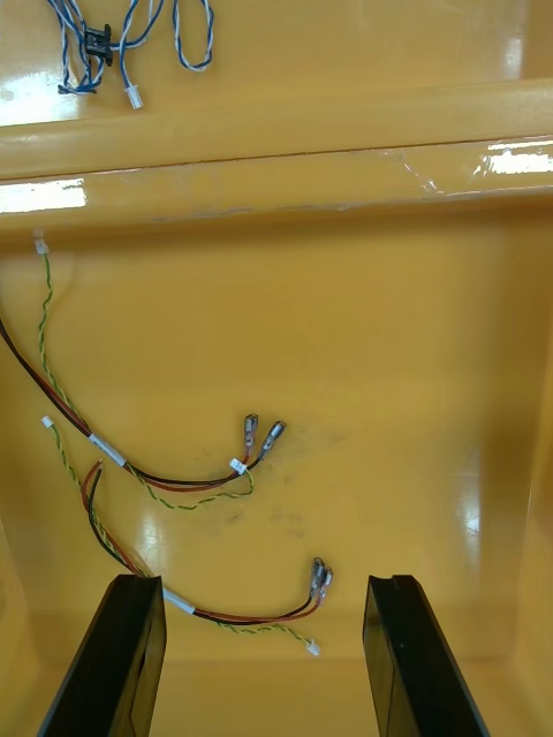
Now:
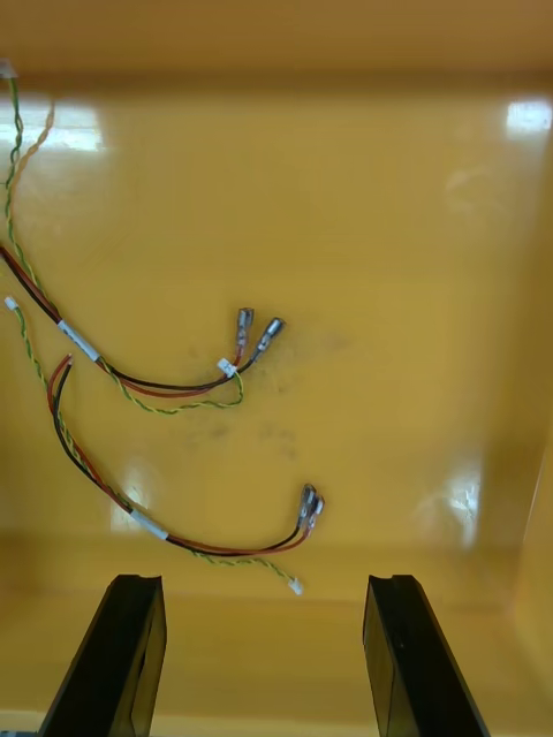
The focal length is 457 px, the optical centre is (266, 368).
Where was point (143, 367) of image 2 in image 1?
[164, 468]
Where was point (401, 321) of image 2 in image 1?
[387, 417]
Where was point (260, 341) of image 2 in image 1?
[265, 442]
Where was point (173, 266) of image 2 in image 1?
[186, 384]
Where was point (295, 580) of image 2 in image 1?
[312, 643]
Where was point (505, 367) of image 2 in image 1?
[482, 450]
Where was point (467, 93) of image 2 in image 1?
[426, 232]
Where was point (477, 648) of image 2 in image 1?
[483, 701]
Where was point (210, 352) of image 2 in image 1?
[222, 453]
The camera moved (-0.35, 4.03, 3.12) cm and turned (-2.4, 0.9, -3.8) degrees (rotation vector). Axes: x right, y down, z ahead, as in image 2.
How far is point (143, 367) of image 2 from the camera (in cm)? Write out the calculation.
In image 1: (164, 468)
Lens distortion: small
Without the rotation = (164, 468) rotated by (2.4, -0.9, 3.8) degrees = (152, 441)
Disparity in y = 441 - 367 = 74 px
Pixels from centre = 441 - 368 = 73 px
Depth = (focal length * move down - pixels from centre * move ahead) / disparity = (457 * 4.03 - 73 * 3.12) / 74 = (1841.71 - 227.76) / 74 = 1613.95 / 74 = 21.8 cm
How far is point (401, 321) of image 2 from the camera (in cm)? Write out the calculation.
In image 1: (387, 417)
Lens distortion: small
Without the rotation = (387, 417) rotated by (2.4, -0.9, 3.8) degrees = (376, 405)
Disparity in y = 405 - 321 = 84 px
Pixels from centre = 405 - 368 = 37 px
Depth = (focal length * move down - pixels from centre * move ahead) / disparity = (457 * 4.03 - 37 * 3.12) / 84 = (1841.71 - 115.44) / 84 = 1726.27 / 84 = 20.6 cm
